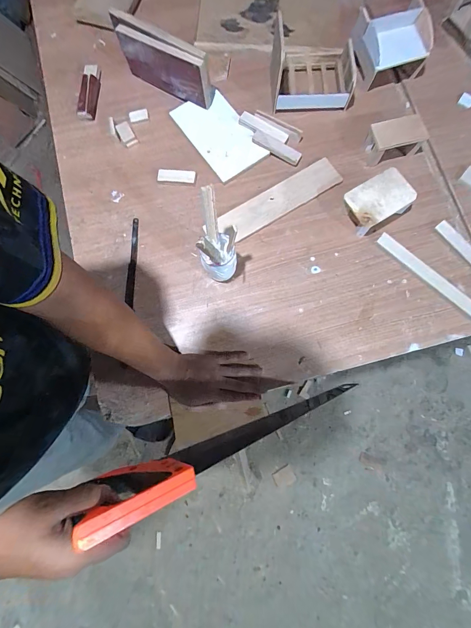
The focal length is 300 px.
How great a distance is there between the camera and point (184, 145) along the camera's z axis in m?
0.654

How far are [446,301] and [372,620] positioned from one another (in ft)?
4.174

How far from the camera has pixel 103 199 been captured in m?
0.636

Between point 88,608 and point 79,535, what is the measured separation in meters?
1.333

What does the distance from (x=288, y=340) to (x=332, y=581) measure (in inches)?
45.01

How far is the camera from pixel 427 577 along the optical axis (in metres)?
1.111

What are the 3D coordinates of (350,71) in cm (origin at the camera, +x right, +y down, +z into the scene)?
(26.1, -54.8, 67.8)

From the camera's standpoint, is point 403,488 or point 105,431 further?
point 403,488

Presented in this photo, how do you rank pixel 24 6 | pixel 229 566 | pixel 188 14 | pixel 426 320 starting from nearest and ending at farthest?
pixel 426 320 < pixel 188 14 < pixel 229 566 < pixel 24 6

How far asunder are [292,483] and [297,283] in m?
0.961

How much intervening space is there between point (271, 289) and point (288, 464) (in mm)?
921

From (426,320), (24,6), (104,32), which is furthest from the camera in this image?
(24,6)

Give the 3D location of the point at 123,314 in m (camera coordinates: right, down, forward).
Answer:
(-0.154, 0.001, 0.411)

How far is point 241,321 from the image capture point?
0.586 metres

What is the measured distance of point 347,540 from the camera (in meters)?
1.153

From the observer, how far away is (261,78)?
2.130ft

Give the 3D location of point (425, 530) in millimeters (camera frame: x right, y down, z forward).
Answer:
(727, 828, 1148)

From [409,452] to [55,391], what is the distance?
1314mm

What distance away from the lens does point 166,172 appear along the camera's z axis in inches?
24.70

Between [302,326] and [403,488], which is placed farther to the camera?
[403,488]

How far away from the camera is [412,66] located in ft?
2.148

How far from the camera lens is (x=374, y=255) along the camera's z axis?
2.000ft

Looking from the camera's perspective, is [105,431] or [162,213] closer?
[162,213]
